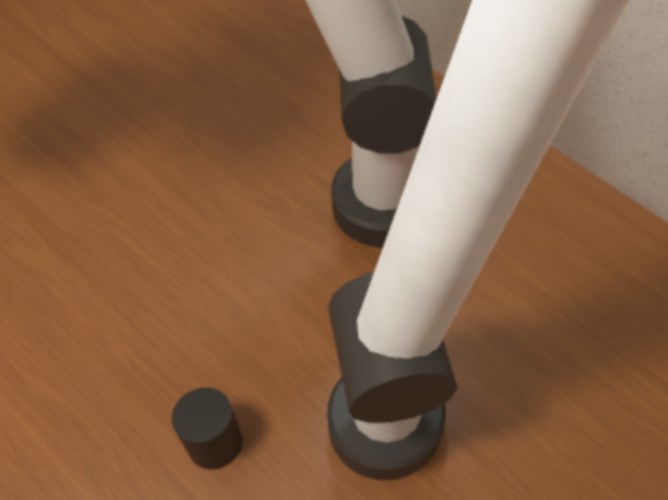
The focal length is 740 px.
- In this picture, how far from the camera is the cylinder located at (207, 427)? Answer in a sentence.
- From the viewpoint of this photo, the cylinder located at (207, 427) is 53.7 centimetres away.
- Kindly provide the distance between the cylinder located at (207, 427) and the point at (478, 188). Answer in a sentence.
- The real-world distance between the cylinder located at (207, 427) and the point at (478, 188) is approximately 30.7 centimetres.
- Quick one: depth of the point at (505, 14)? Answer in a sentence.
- The z-distance from the camera to the point at (505, 14) is 25.5 centimetres.
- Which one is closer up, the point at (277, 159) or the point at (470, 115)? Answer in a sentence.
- Between the point at (277, 159) and the point at (470, 115), the lens is nearest to the point at (470, 115).
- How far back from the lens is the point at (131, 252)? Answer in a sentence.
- In camera coordinates, the point at (131, 252) has a depth of 69.8 centimetres.
